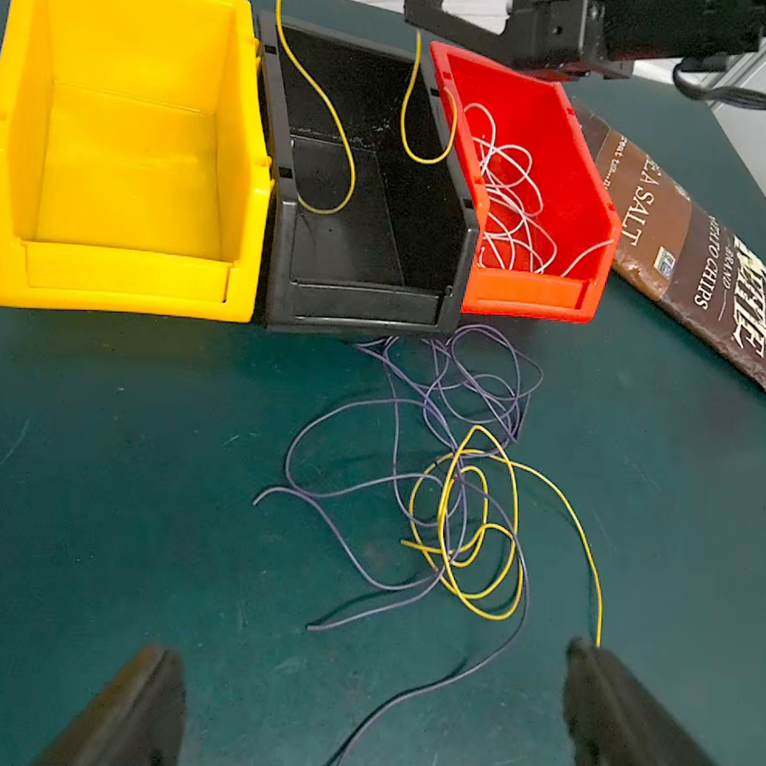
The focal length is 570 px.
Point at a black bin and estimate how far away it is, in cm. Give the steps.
Position in the image: (402, 244)
Opposite edges: (367, 42), (370, 332)
Size in the image = √((370 − 367)² + (332 − 42)²) = 290 px
True size ≈ 18.3 cm
Depth = focal length × true size ÷ size in the image = 570 × 18.3 ÷ 290 = 36.0 cm
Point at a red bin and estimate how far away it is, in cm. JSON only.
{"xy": [549, 223], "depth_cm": 44.2}
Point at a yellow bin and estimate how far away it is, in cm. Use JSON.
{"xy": [125, 163], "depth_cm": 34.7}
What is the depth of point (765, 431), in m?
0.48
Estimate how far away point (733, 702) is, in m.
0.34
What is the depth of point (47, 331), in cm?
28.5
